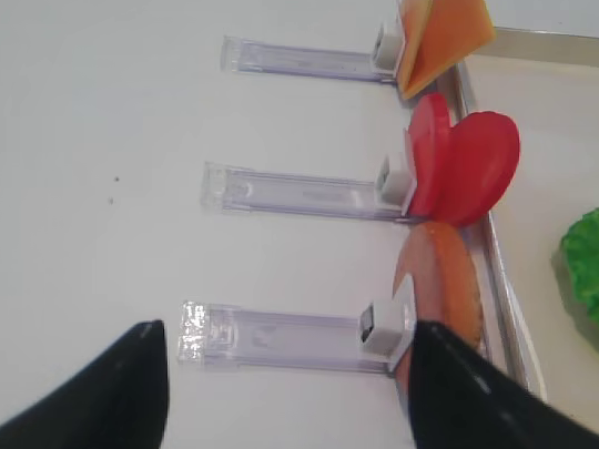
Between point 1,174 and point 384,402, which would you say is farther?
point 1,174

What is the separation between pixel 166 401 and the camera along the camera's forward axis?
11.8cm

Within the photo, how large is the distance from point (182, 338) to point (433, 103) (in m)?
0.219

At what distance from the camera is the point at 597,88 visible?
492 millimetres

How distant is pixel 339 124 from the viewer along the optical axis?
1.447 ft

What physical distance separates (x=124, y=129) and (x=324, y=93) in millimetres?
166

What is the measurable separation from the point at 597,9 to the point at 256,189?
0.417 m

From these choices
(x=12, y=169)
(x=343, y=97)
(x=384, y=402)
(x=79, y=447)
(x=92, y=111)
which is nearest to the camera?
(x=79, y=447)

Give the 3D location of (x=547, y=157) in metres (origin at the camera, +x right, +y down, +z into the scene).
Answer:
(0.198, -0.053, 0.441)

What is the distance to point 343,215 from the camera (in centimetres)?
38.9

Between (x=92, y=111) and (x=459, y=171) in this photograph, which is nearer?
(x=459, y=171)

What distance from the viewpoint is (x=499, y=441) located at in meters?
0.077

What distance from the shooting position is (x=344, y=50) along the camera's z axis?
19.50 inches

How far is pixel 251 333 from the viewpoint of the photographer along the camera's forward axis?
330mm

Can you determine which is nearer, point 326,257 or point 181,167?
point 326,257

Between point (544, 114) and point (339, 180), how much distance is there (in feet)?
0.647

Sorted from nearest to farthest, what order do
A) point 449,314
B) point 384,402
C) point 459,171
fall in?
point 449,314 → point 384,402 → point 459,171

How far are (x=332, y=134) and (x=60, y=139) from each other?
0.207 m

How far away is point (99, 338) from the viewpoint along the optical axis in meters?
0.318

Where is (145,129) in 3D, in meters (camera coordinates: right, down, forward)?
(-0.119, -0.074, 0.416)

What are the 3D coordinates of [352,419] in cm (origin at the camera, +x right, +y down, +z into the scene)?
(2.9, 10.9, 30.7)

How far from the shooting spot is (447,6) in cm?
44.9

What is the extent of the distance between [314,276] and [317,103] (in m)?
0.166
